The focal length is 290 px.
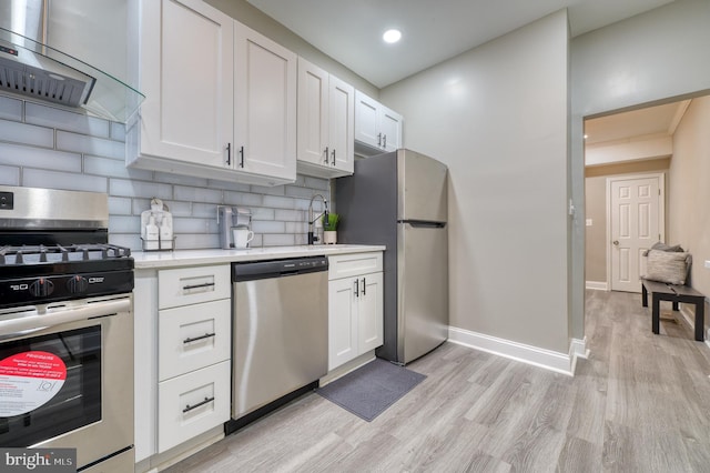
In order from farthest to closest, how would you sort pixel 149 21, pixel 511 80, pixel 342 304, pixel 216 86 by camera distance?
pixel 511 80 → pixel 342 304 → pixel 216 86 → pixel 149 21

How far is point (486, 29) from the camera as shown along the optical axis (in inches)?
97.9

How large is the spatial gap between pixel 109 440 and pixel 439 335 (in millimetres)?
2391

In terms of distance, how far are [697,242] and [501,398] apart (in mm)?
3548

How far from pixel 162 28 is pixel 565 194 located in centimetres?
286

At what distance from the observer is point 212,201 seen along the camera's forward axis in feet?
6.66

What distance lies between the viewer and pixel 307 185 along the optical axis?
8.82 ft

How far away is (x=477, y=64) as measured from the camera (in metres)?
2.73

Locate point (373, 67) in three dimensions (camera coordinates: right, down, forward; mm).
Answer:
(193, -1780, 3027)

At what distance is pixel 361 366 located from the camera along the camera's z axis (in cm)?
232

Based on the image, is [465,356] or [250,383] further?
[465,356]

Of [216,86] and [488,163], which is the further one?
[488,163]

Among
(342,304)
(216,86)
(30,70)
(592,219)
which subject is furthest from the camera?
(592,219)

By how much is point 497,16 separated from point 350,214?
6.63 ft

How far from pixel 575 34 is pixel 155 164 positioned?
11.6 feet

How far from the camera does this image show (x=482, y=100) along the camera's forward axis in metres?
2.69

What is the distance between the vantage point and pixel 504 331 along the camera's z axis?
255 cm

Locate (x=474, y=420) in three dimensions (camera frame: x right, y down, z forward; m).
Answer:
(0.69, 1.06, 1.67)

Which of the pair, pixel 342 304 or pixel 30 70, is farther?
pixel 342 304

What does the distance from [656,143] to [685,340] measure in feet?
12.2

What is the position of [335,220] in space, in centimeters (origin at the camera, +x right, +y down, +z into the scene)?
(-18, -15, 273)

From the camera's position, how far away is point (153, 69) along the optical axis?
149 cm

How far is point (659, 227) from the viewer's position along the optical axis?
5.12 meters
